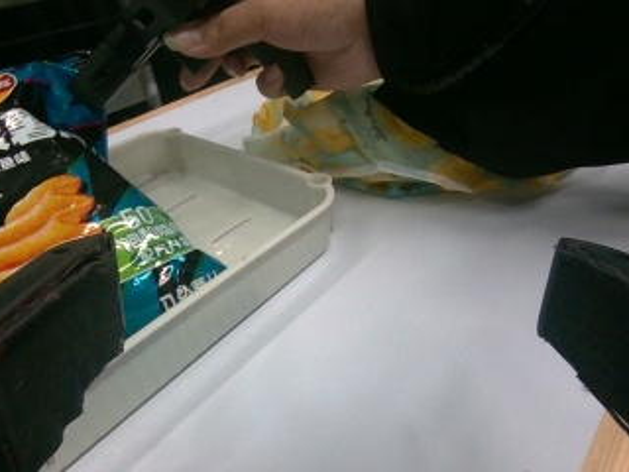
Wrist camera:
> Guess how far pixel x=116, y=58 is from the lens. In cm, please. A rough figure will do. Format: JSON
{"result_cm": 25}
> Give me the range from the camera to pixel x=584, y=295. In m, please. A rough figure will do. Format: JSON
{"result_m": 0.08}
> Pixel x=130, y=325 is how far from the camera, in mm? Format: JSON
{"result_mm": 196}
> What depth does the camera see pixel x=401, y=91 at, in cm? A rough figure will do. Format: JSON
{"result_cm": 27}
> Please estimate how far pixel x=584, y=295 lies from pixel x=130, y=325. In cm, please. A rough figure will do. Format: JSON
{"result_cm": 18}
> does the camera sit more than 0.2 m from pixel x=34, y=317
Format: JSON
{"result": false}
